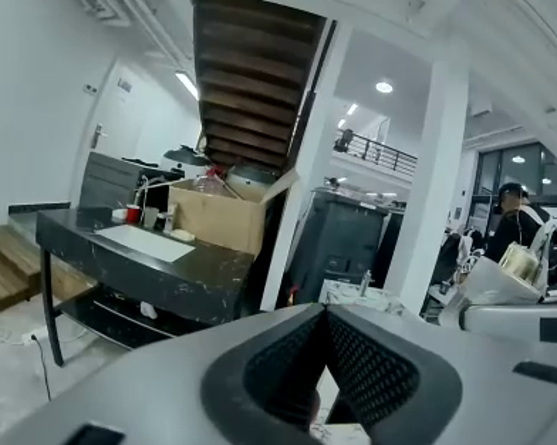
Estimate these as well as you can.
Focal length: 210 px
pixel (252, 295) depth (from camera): 1.838 m
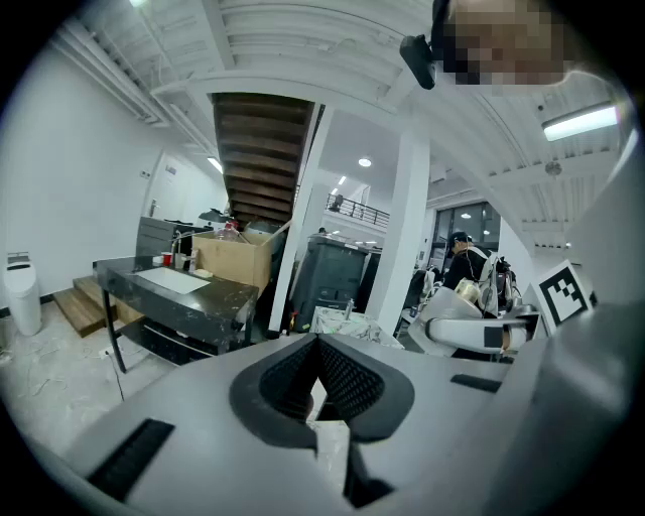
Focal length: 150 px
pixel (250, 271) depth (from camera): 0.994 m
